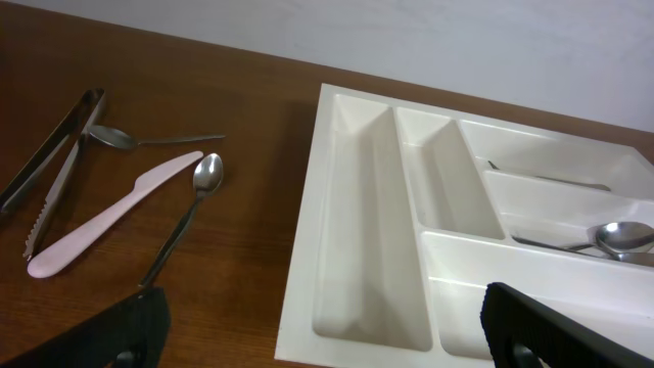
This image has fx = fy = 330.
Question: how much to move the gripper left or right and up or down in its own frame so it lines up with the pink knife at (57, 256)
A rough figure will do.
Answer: Left by 19 cm, down by 7 cm.

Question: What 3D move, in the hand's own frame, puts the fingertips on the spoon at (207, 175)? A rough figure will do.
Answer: Left by 11 cm, down by 6 cm, forward by 21 cm.

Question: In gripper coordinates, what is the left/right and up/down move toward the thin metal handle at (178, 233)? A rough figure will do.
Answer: Left by 12 cm, down by 8 cm.

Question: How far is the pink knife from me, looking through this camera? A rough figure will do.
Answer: 23 cm.

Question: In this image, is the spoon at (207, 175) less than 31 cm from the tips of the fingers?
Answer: Yes.

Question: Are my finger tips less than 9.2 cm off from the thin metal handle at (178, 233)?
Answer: No.

